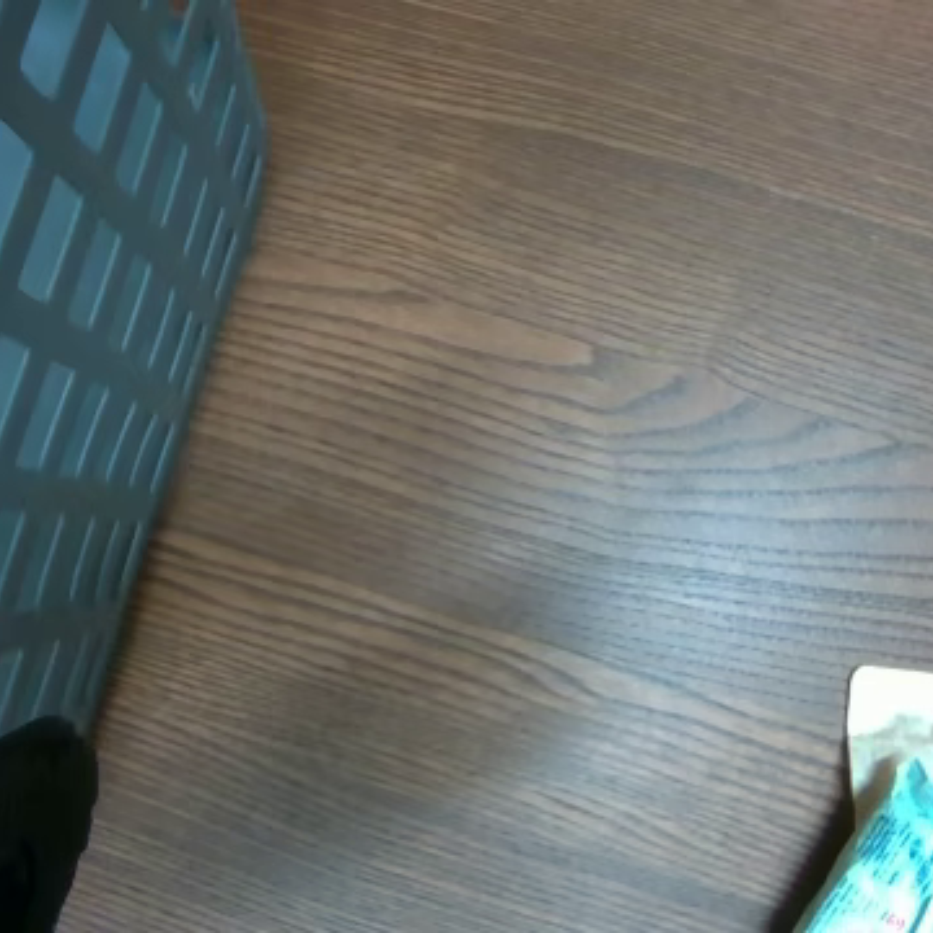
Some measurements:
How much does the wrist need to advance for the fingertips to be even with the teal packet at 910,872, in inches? 5 inches
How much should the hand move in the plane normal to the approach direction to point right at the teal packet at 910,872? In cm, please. 14 centimetres to the right, 19 centimetres down
